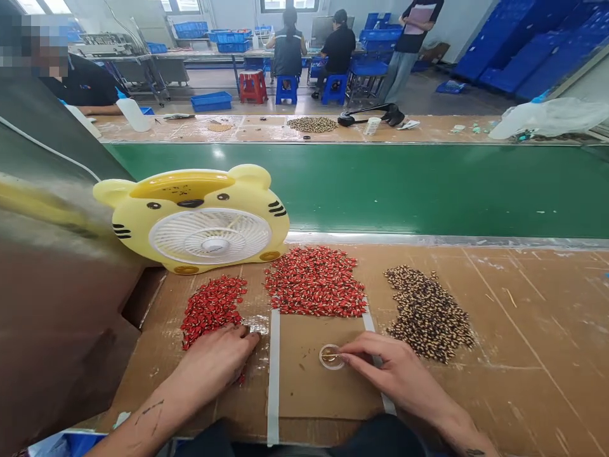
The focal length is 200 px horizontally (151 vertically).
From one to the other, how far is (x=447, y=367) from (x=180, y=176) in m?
0.54

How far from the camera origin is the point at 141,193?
0.655ft

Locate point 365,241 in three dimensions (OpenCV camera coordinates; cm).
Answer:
(14.5, 4.1, 50.5)

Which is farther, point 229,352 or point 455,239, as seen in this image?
point 455,239

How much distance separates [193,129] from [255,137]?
32.0 cm

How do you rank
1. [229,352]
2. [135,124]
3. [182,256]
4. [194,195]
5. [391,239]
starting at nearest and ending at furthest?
1. [194,195]
2. [229,352]
3. [182,256]
4. [391,239]
5. [135,124]

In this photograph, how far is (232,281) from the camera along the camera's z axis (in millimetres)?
396

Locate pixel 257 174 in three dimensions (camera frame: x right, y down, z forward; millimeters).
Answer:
(-59, -88, 242)

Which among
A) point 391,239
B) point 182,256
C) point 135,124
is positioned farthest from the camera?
point 135,124

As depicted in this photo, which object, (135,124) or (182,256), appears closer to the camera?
(182,256)

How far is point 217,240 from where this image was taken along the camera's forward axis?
29.2 cm

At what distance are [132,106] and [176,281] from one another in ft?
3.24

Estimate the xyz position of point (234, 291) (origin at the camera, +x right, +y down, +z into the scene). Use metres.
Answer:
(-0.140, 0.166, 0.383)

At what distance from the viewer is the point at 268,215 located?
0.938 ft

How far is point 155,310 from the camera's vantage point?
348 mm

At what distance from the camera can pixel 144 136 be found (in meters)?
0.81

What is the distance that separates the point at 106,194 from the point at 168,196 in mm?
70

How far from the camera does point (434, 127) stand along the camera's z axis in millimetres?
1002

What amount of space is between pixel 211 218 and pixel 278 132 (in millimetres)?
794

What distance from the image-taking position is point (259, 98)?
2.79 m

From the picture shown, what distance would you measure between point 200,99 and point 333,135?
289.2cm

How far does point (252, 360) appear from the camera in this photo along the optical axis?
1.055 ft

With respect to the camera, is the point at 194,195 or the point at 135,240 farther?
the point at 135,240
